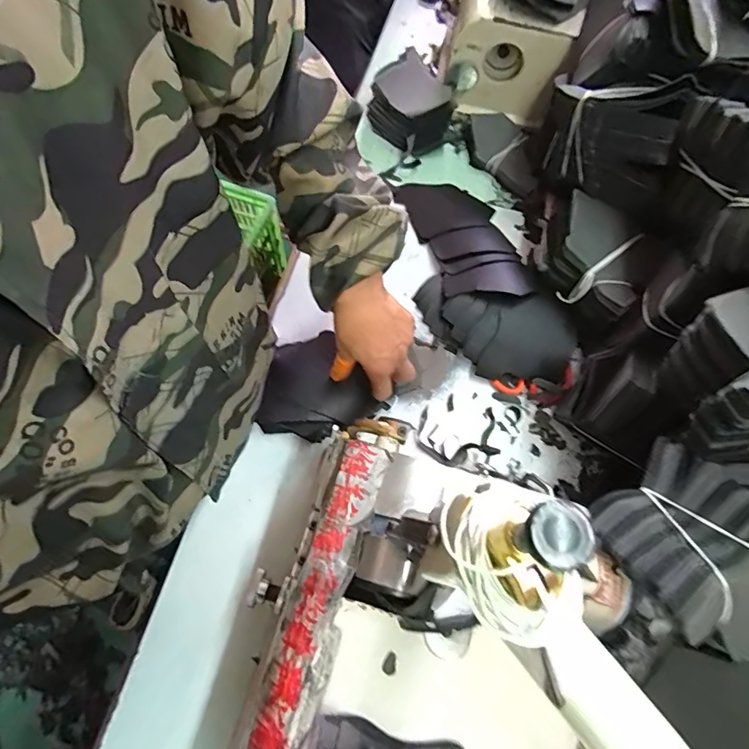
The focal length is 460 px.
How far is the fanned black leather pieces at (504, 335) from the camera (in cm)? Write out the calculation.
Edge pixels: (417, 308), (576, 336)
Real span ≈ 20.3 cm
Apparent span = √((576 − 417)² + (336 − 308)²) = 161 px
Distance = focal length × real span / apparent span = 460 × 20.3 / 161 = 58.0 cm
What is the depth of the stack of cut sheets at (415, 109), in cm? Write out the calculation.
Edge pixels: (376, 73), (441, 144)
Real span ≈ 14.7 cm
Apparent span = √((441 − 376)² + (144 − 73)²) = 96 px
Distance = focal length × real span / apparent span = 460 × 14.7 / 96 = 70.4 cm
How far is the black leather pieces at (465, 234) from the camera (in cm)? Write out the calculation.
Edge pixels: (395, 189), (536, 290)
Real span ≈ 23.9 cm
Apparent span = √((536 − 395)² + (290 − 189)²) = 173 px
Distance = focal length × real span / apparent span = 460 × 23.9 / 173 = 63.5 cm
